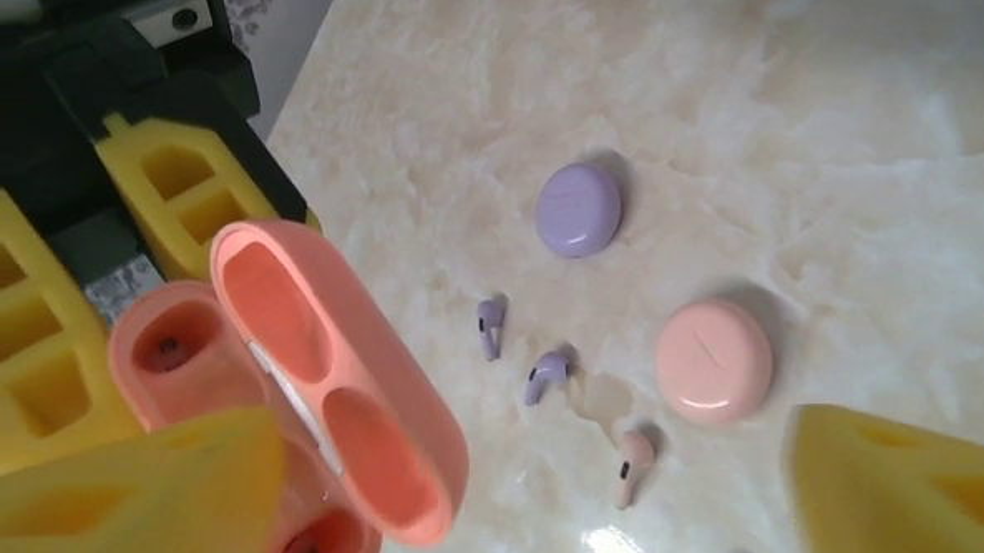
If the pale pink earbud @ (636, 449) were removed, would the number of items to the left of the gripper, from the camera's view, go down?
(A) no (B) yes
(A)
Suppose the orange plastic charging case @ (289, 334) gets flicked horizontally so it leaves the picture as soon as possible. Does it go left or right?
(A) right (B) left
(B)
